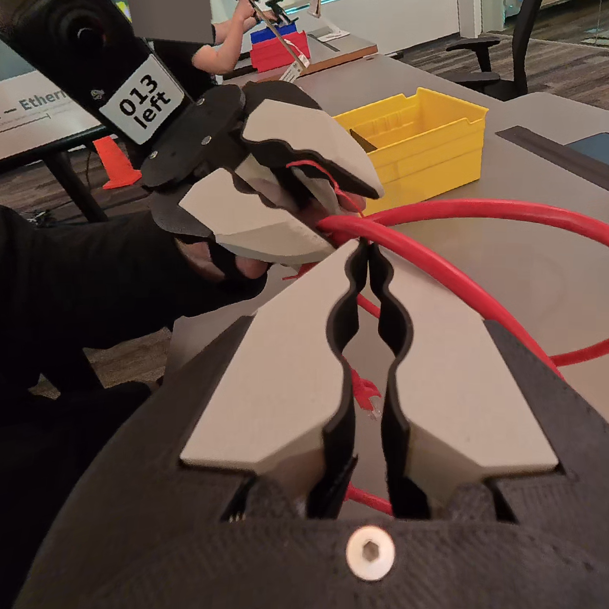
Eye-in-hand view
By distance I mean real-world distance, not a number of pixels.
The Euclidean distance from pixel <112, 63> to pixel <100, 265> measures 0.192 m.
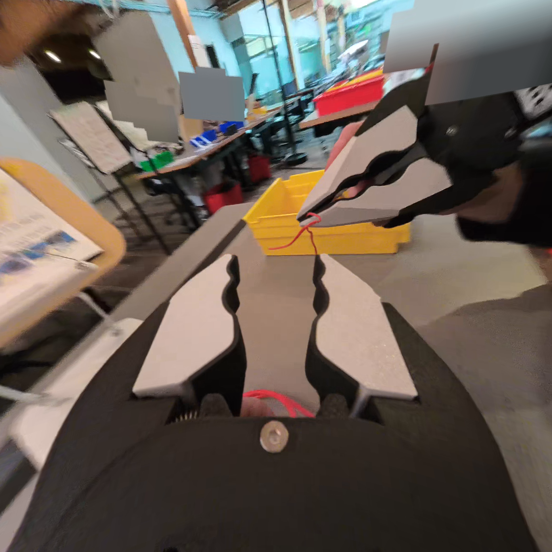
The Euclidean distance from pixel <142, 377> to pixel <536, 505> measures 0.287 m.
